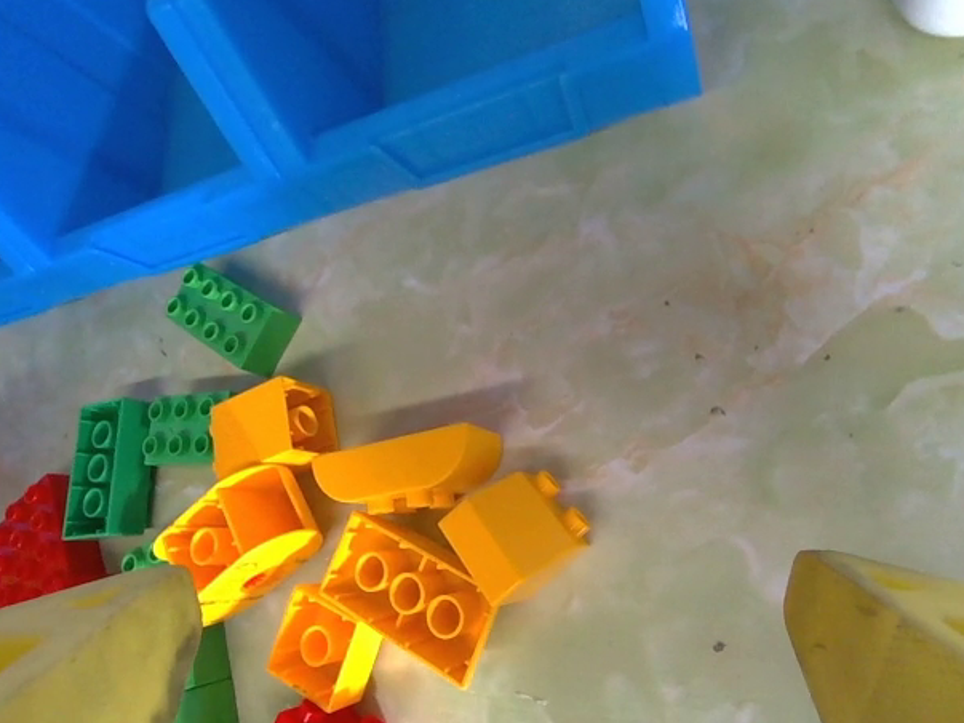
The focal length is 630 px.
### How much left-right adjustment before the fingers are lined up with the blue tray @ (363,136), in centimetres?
left by 4.4 cm

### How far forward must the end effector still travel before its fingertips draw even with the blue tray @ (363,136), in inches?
6.7 in

